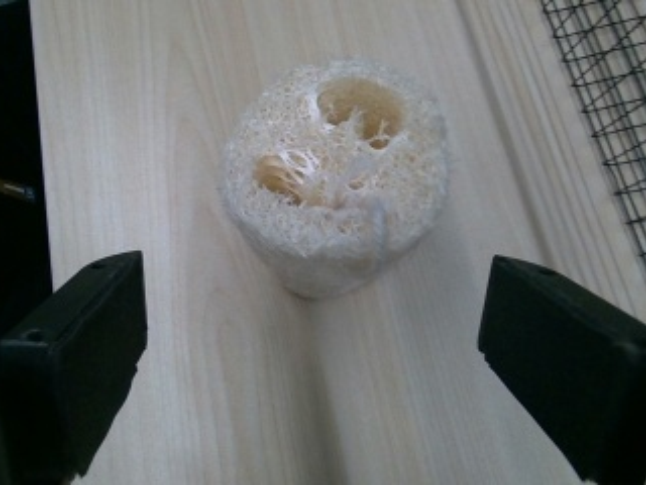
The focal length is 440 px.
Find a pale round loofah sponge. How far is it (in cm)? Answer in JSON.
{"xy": [334, 174], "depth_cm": 11.0}
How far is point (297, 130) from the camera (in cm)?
11.7
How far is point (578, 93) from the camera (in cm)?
19.9
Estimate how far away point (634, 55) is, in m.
0.201
